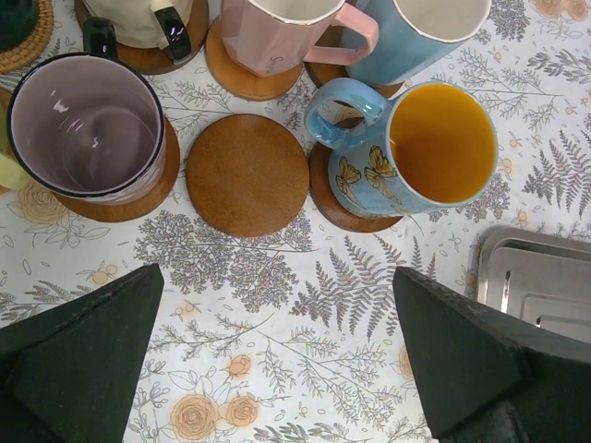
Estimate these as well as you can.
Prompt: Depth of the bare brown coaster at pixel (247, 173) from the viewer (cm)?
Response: 34.6

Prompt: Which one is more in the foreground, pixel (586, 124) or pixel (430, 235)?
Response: pixel (430, 235)

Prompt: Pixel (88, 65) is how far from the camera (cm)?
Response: 24.3

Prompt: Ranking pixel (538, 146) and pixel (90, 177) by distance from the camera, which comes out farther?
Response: pixel (538, 146)

